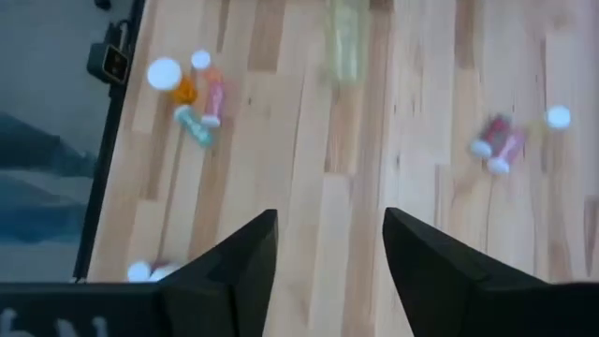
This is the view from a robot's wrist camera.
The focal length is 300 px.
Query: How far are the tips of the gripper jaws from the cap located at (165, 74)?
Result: It measures 14.7 inches.
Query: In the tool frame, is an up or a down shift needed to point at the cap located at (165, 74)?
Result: Move up.
